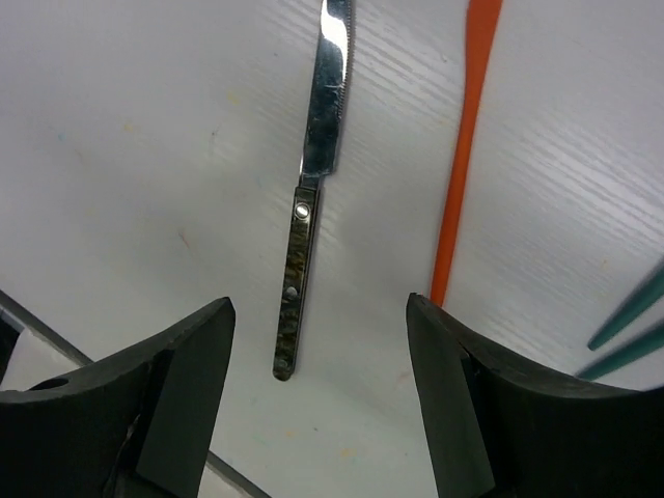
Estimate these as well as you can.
estimated 3D distance, the knife at pixel <308, 195> to the spot at pixel <279, 299>: 63 mm
measured depth of the knife at pixel <308, 195>: 209 mm
the spot at pixel <472, 367> z distance from camera: 83 mm
depth to the spot at pixel <607, 353>: 198 mm
range the spot at pixel <316, 135> to the spot at pixel <498, 365>: 150 mm
distant one of the spot at pixel <199, 215>, the spot at pixel <498, 365>: the spot at pixel <199, 215>
spatial distance the spot at pixel <199, 215> to the spot at pixel <472, 367>: 186 mm
